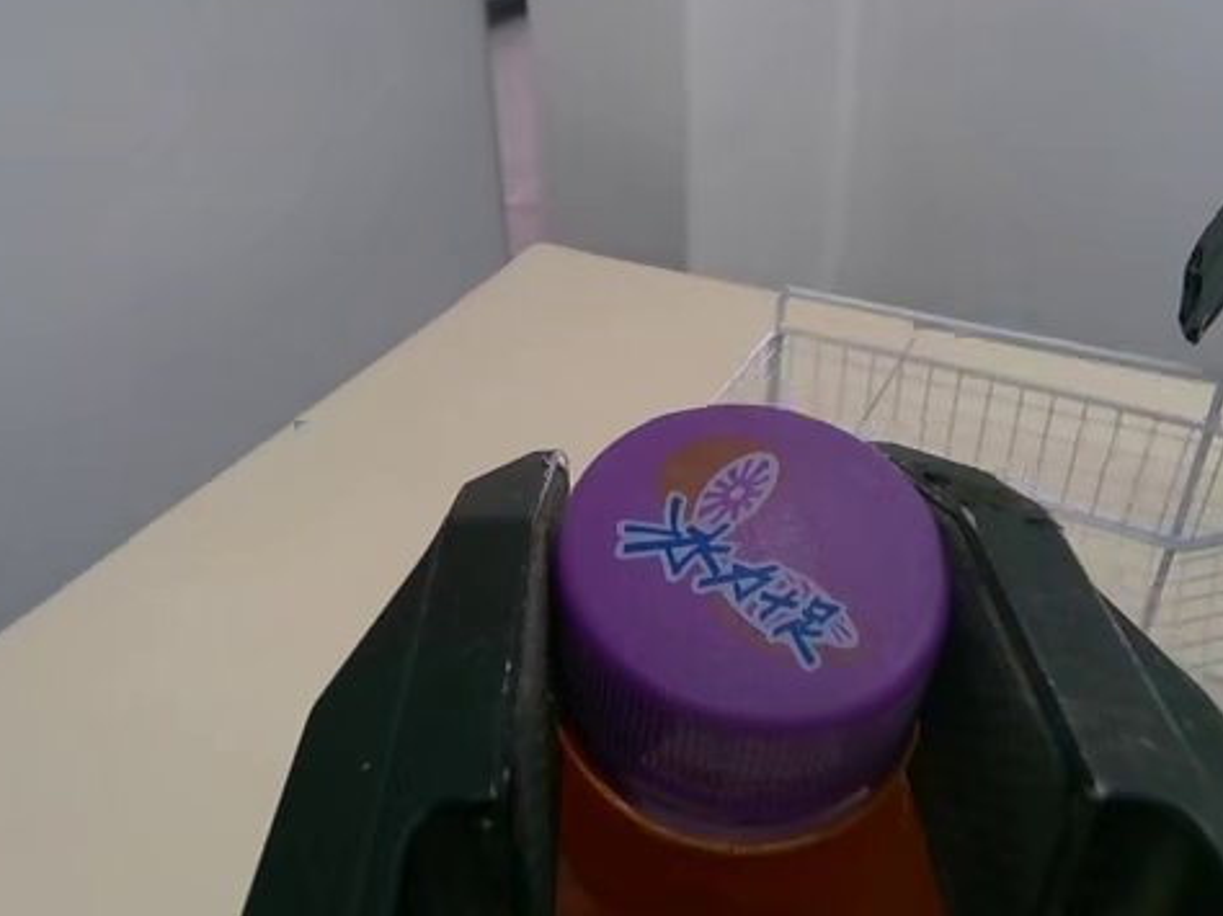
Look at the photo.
what depth is the purple cap at
[cm] Digits only. 7.2
How broad is the purple cap? [cm] Digits only. 2.7
